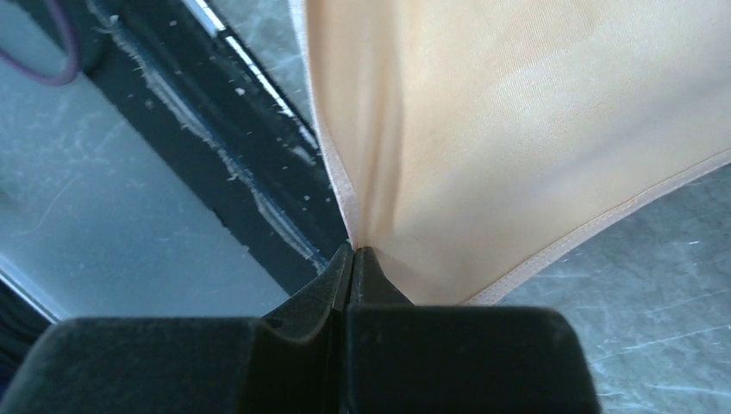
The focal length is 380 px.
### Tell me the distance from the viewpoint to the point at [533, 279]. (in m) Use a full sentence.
From where the picture was taken, the point at [533, 279] is about 0.22 meters away.

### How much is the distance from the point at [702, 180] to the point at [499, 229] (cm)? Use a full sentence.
Measured point to point, the point at [702, 180] and the point at [499, 229] are 9 centimeters apart.

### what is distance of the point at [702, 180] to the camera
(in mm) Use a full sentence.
The camera sees the point at [702, 180] at a depth of 168 millimeters.

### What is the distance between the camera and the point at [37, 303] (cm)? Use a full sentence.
In camera coordinates, the point at [37, 303] has a depth of 52 centimeters.

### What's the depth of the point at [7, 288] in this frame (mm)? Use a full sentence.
The point at [7, 288] sits 537 millimeters from the camera.

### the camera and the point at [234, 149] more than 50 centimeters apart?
No.

